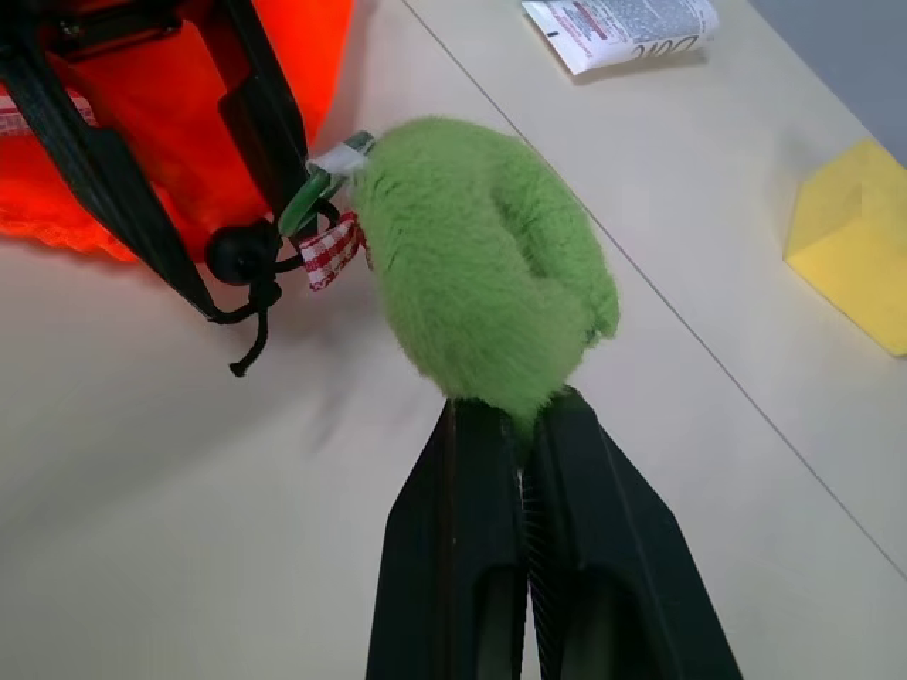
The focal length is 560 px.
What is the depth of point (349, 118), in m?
0.251
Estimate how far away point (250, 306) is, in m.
0.165
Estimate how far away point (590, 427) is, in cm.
7.5
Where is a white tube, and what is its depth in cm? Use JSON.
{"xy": [593, 34], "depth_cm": 34.5}
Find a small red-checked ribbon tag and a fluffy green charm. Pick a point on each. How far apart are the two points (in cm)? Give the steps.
Small red-checked ribbon tag: at (329, 251), depth: about 13.7 cm
Fluffy green charm: at (496, 284), depth: about 7.9 cm
Difference across the image: about 3.8 cm
Depth difference = 13.7 - 7.9 = 5.8 cm
Straight-line distance = sqrt(difference across the image^2 + depth difference^2) = sqrt(3.8^2 + 5.8^2) = 6.9 cm
